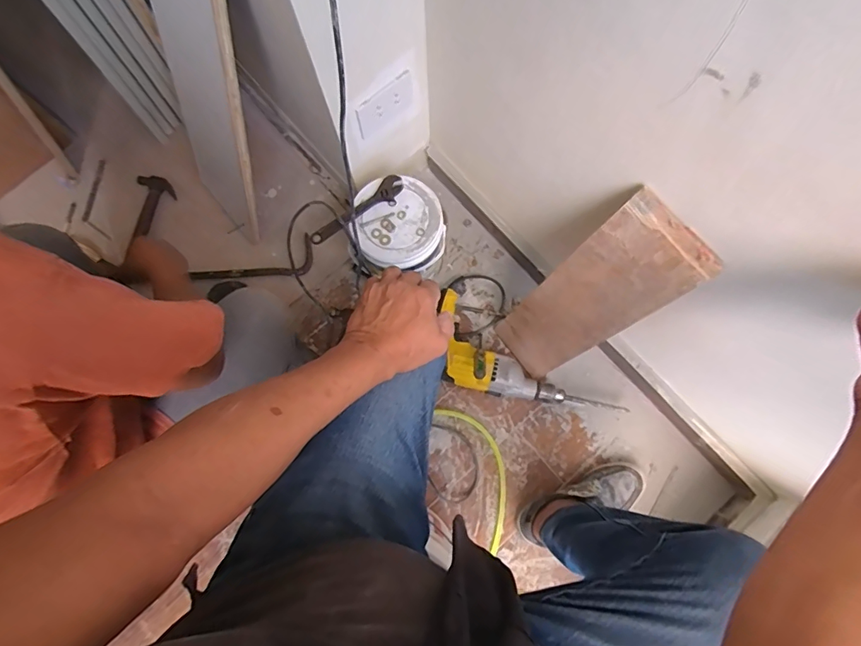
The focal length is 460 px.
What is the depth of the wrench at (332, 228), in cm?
83.8
